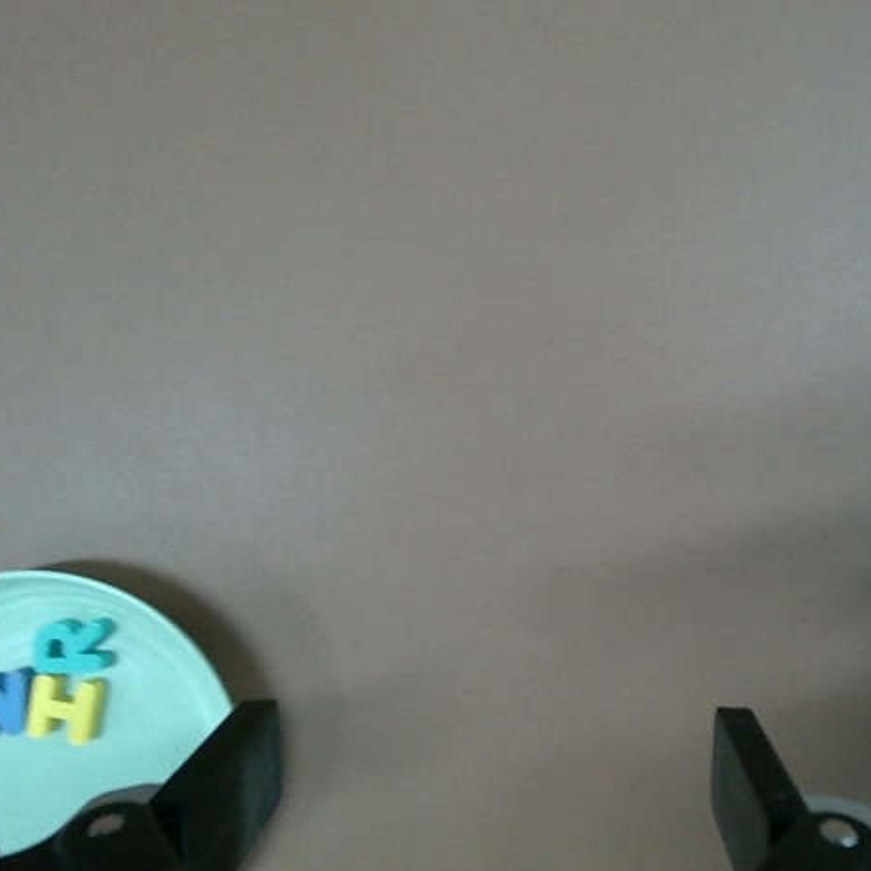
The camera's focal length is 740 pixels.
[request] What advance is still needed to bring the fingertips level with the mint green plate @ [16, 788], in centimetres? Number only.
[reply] 19.7
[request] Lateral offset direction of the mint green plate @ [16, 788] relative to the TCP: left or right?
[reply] left
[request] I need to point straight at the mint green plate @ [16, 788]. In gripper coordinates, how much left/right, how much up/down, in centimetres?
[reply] 25.9 left, 12.0 down
